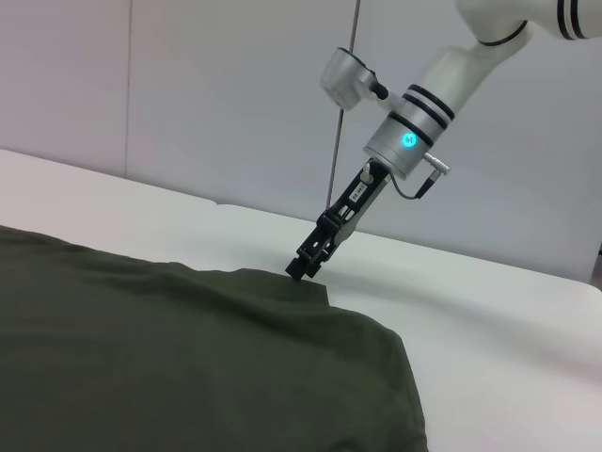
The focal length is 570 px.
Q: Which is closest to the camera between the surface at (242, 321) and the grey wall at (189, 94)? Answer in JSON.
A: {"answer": "surface at (242, 321)"}
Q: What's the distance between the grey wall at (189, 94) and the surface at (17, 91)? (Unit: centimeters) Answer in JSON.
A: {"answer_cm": 33.9}
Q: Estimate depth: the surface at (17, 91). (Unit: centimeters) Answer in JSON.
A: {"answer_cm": 101.2}
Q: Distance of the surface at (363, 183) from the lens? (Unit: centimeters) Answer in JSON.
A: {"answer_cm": 57.9}
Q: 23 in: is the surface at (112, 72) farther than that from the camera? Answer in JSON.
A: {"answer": true}
